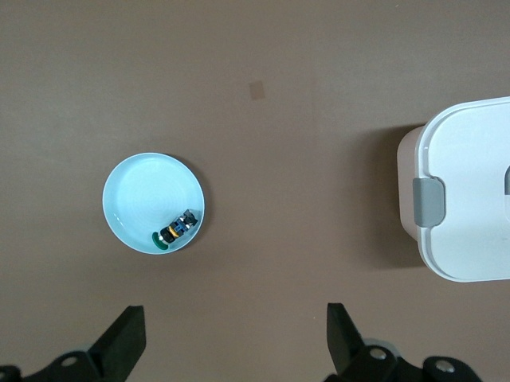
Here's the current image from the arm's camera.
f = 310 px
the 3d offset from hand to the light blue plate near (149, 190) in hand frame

0.187 meters left; 0.034 meters up; 0.401 meters forward

